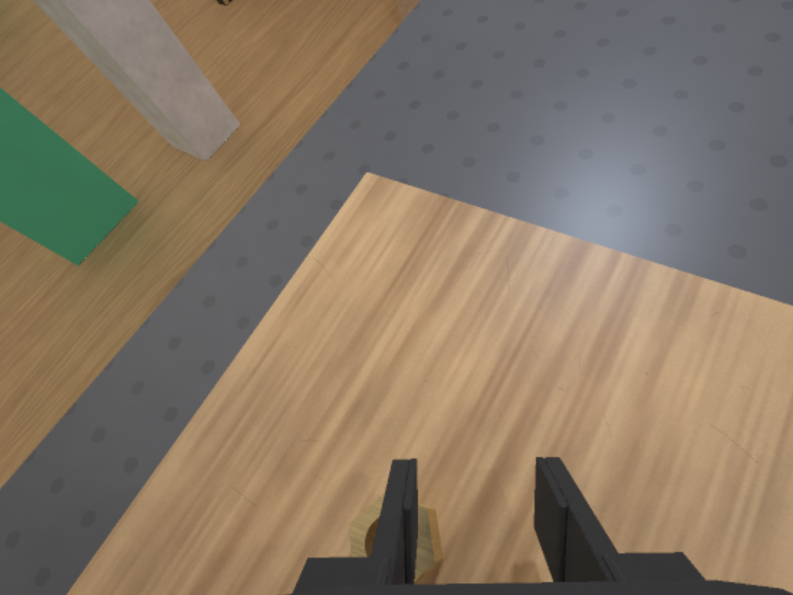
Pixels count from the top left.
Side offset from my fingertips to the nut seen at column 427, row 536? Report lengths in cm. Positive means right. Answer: -1.4
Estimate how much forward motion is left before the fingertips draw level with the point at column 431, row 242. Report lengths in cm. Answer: 8.3
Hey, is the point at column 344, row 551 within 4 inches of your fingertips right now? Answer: yes
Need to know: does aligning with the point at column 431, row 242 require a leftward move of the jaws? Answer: yes
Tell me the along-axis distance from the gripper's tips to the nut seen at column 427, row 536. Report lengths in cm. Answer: 0.7
